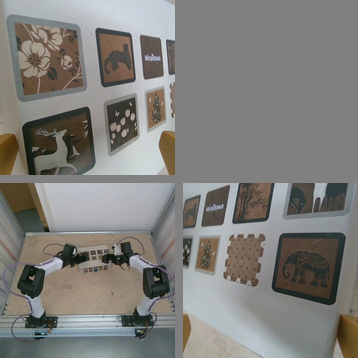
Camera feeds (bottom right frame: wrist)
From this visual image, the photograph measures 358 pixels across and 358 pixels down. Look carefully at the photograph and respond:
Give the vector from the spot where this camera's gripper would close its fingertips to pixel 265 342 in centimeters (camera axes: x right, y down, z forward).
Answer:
(0.2, 1.7, 0.7)

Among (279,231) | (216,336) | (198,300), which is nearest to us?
(279,231)

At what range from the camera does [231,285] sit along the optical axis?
0.405 feet

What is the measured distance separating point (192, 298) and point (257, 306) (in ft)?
0.297

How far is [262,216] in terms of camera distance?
113mm

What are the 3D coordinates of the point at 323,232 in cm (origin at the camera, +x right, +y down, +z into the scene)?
(3.1, -2.3, 8.7)

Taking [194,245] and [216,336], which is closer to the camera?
[194,245]

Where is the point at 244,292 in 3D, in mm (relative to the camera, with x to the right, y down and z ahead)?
(-21, 18, 115)

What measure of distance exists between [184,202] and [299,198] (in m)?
0.164

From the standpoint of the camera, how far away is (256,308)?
0.108m

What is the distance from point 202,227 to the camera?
15.4 centimetres

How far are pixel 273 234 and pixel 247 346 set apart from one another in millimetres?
87

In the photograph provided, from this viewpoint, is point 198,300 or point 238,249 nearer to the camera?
point 238,249

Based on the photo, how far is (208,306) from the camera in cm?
14.0

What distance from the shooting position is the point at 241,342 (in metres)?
0.112

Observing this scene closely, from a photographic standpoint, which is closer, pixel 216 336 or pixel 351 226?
pixel 351 226

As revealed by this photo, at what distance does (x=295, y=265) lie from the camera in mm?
95

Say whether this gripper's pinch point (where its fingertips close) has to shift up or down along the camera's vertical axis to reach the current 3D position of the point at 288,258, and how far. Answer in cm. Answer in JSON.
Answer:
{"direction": "up", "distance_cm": 4.1}

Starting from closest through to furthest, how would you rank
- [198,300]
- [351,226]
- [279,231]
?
[351,226] → [279,231] → [198,300]

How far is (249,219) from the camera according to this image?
119 mm

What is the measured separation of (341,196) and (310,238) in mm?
28

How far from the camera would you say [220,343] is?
0.783 feet

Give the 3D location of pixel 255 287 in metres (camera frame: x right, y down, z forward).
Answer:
(-0.012, 0.013, 0.110)

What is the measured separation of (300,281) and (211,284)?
0.297 feet

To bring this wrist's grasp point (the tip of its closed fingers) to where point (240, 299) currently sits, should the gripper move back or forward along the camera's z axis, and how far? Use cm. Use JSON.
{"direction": "forward", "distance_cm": 2.4}

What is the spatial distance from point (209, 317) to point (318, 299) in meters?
0.106

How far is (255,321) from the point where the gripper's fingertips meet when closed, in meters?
0.015
